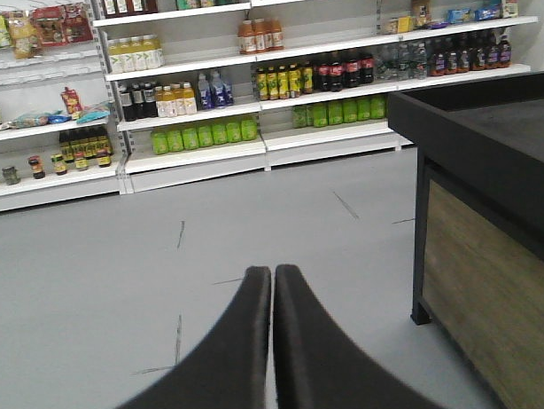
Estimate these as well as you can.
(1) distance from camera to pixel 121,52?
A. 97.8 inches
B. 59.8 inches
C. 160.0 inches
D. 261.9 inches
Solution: A.
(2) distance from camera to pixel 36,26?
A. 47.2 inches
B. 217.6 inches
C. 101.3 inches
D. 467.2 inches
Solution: C.
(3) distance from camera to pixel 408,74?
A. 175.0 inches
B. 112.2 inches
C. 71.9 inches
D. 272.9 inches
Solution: B.
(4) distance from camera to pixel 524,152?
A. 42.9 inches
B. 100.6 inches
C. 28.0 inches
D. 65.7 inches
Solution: C.
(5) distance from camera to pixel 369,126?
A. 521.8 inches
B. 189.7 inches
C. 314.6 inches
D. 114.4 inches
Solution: D.
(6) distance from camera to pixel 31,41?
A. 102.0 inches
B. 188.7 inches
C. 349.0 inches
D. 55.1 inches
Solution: A.
